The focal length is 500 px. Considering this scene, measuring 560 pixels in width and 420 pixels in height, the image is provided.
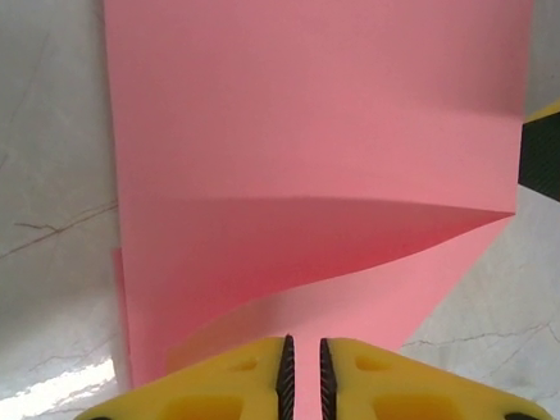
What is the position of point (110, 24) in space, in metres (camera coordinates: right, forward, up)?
(-0.034, 0.100, 0.037)

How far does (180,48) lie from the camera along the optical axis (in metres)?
0.11

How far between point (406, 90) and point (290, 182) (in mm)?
46

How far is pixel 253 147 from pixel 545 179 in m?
0.08

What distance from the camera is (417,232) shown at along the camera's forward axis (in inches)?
6.22

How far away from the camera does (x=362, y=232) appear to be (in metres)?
0.15

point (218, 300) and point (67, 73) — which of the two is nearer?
point (67, 73)

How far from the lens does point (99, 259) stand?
0.11m

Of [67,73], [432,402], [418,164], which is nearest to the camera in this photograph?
[432,402]

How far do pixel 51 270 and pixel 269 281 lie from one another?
52mm

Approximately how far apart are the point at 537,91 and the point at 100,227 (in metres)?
0.15

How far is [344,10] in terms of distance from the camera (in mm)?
127

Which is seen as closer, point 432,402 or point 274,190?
point 432,402

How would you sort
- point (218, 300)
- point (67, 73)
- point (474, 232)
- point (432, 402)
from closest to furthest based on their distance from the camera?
1. point (432, 402)
2. point (67, 73)
3. point (218, 300)
4. point (474, 232)

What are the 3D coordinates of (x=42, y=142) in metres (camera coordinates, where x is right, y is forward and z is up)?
(-0.046, 0.099, 0.013)

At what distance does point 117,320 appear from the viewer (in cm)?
11.6

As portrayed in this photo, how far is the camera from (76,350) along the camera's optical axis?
0.11 meters

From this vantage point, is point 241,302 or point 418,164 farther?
point 418,164

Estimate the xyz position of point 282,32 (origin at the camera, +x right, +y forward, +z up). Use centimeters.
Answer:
(0.1, 12.0, 4.3)

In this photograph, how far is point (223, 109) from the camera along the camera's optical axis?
116mm

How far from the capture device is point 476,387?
0.07m

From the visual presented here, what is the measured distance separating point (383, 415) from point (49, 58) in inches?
3.39

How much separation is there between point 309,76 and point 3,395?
9.8 centimetres
